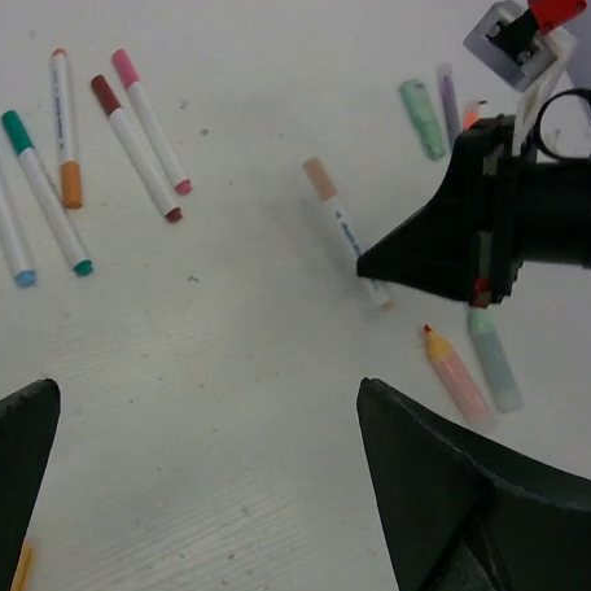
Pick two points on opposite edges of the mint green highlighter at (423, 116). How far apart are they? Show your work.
Real size ≈ 8.4 cm
Edges: (409, 81), (441, 158)
Apparent size = √((441 - 409)² + (158 - 81)²) = 83 px
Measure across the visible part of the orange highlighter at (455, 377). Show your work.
Real size ≈ 10.8 cm
Edges: (423, 326), (488, 430)
Apparent size = √((488 - 423)² + (430 - 326)²) = 123 px
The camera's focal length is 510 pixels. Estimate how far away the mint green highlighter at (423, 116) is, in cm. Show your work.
Distance from the camera = focal length × real size / apparent size = 510 × 8.4 / 83 = 51.6 cm
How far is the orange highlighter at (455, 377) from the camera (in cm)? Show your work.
Distance from the camera = focal length × real size / apparent size = 510 × 10.8 / 123 = 44.8 cm
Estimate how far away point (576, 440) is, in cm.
47.4
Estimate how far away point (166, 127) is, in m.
0.393
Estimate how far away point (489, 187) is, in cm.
26.2
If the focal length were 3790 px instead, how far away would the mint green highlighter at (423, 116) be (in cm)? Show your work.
Distance from the camera = focal length × real size / apparent size = 3790 × 8.4 / 83 = 383.6 cm
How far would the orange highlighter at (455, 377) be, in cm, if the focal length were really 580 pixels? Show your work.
Distance from the camera = focal length × real size / apparent size = 580 × 10.8 / 123 = 50.9 cm
